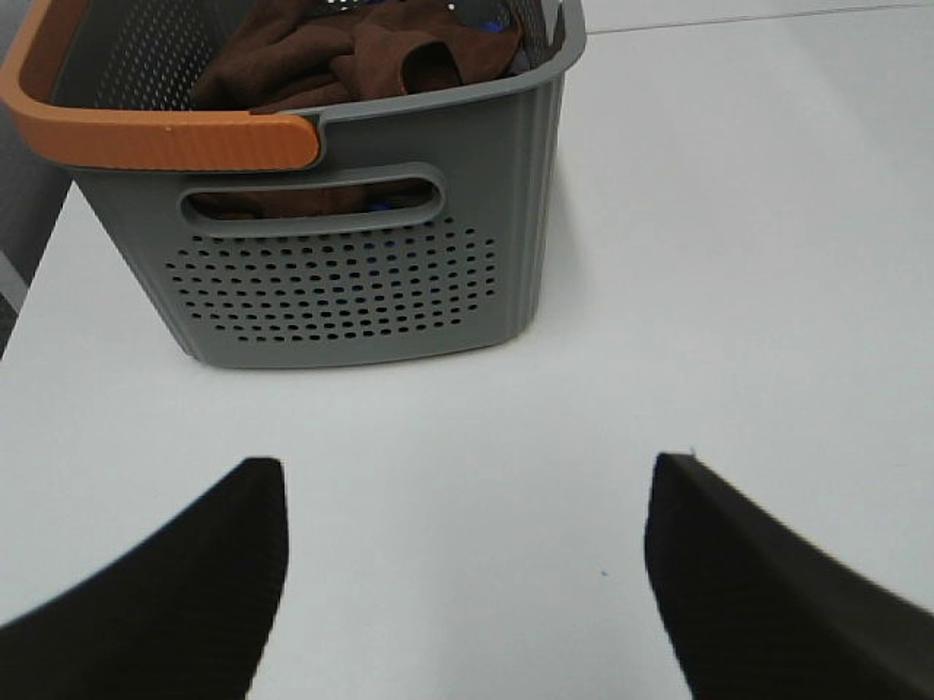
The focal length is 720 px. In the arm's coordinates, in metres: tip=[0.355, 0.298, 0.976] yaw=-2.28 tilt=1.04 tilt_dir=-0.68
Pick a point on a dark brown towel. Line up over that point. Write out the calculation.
Dark brown towel: pixel (359, 57)
Going straight down, the gripper lands: below the image
Gap right in the image ≈ -0.061 m
Gap up in the image ≈ 0.317 m
Image right, in the arm's axes = (cos(yaw), sin(yaw)) = (cos(-2.28), sin(-2.28)) = (-0.651, -0.759)
Image up, in the arm's axes = (-sin(yaw), cos(yaw)) = (0.759, -0.651)
Move = gap right · image right + gap up · image up = -0.061 · (-0.651, -0.759) + 0.317 · (0.759, -0.651) = (0.280, -0.160) m
Goal = tip + move = (0.355, 0.298) + (0.280, -0.160) = (0.635, 0.138) m
Length of the move = √(0.280² + (-0.160)²) = 0.322 m
Lined up to begin with (within 0.02 m)? 0.322 ≥ 0.02, so no
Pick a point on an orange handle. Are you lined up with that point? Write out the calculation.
Orange handle: pixel (161, 140)
Going straight down, the gripper lands: below the image
Gap right in the image ≈ -0.126 m
Gap up in the image ≈ 0.193 m
Image right, in the arm's axes = (cos(yaw), sin(yaw)) = (cos(-2.28), sin(-2.28)) = (-0.651, -0.759)
Image up, in the arm's axes = (-sin(yaw), cos(yaw)) = (0.759, -0.651)
Move = gap right · image right + gap up · image up = -0.126 · (-0.651, -0.759) + 0.193 · (0.759, -0.651) = (0.229, -0.030) m
Goal = tip + move = (0.355, 0.298) + (0.229, -0.030) = (0.584, 0.268) m
Length of the move = √(0.229² + (-0.030)²) = 0.231 m
Lined up (within 0.02 m)? 0.231 ≥ 0.02, so no
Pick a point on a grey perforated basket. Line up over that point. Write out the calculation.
Grey perforated basket: pixel (349, 279)
Going straight down, the gripper lands: below the image
Gap right in the image ≈ -0.065 m
Gap up in the image ≈ 0.202 m
Image right, in the arm's axes = (cos(yaw), sin(yaw)) = (cos(-2.28), sin(-2.28)) = (-0.651, -0.759)
Image up, in the arm's axes = (-sin(yaw), cos(yaw)) = (0.759, -0.651)
Move = gap right · image right + gap up · image up = -0.065 · (-0.651, -0.759) + 0.202 · (0.759, -0.651) = (0.196, -0.082) m
Goal = tip + move = (0.355, 0.298) + (0.196, -0.082) = (0.551, 0.216) m
Length of the move = √(0.196² + (-0.082)²) = 0.212 m
Lined up to begin with (within 0.02 m)? 0.212 ≥ 0.02, so no
